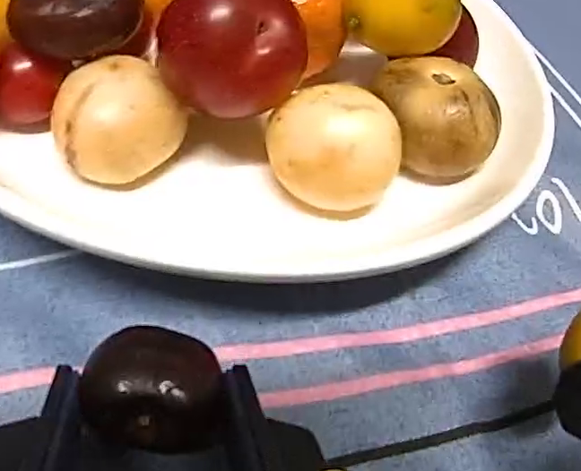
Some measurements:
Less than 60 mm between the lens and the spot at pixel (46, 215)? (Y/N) N
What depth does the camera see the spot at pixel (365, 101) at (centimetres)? 14.8 cm
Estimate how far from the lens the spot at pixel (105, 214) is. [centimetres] 14.9 cm
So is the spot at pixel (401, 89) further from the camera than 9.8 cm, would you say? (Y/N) Y
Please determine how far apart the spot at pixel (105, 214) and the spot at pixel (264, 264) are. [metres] 0.057 m
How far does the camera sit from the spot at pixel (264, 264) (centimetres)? 11.8 cm
